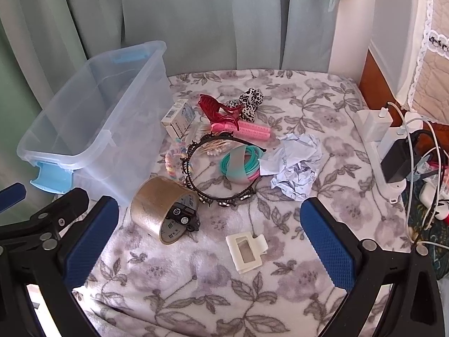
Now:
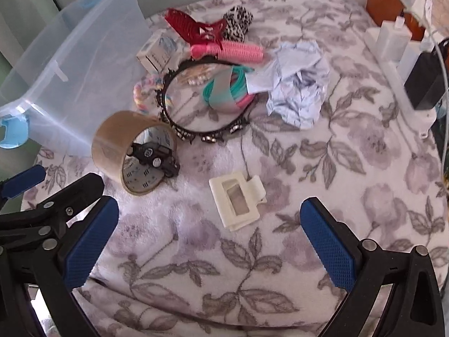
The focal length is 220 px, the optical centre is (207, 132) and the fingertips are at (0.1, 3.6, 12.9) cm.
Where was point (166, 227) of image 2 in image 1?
[187, 269]
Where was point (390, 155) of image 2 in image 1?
[363, 219]
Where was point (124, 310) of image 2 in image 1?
[150, 333]
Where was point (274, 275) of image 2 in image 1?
[271, 305]
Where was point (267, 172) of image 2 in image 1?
[268, 231]
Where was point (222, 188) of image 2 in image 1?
[235, 243]
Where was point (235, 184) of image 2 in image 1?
[243, 240]
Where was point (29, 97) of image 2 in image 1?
[85, 159]
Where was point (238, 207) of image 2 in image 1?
[246, 256]
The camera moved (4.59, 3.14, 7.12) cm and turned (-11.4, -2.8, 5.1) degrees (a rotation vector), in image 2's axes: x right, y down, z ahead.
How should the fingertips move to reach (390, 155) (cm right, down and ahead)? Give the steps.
Match in image 1: (363, 219)
Lens distortion: too large to triangulate
Depth by eye: about 18.5 cm
Right of the camera: about 21.0 cm
Down from the camera: about 2.5 cm
From the fingertips = (right, down, depth) - fingertips = (21.0, 2.5, 18.5) - (0.1, 3.6, 12.9) = (20.9, -1.1, 5.6) cm
Between the fingers? no
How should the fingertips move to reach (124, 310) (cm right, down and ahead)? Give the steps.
Match in image 1: (150, 333)
Lens distortion: too large to triangulate
Depth by eye: about 16.7 cm
Right of the camera: about -9.0 cm
Down from the camera: about 19.2 cm
From the fingertips = (right, down, depth) - fingertips = (-9.0, 19.2, 16.7) - (0.1, 3.6, 12.9) = (-9.1, 15.6, 3.8) cm
Between the fingers? no
